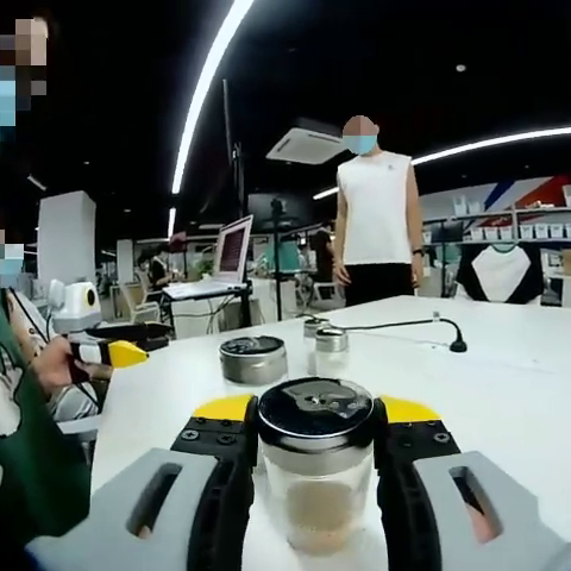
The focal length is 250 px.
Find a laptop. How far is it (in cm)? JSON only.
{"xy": [227, 278], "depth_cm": 91.6}
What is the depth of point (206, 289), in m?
0.818
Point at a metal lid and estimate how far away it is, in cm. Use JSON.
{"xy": [331, 338], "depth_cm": 32.8}
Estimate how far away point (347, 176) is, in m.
1.344
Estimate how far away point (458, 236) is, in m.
3.319
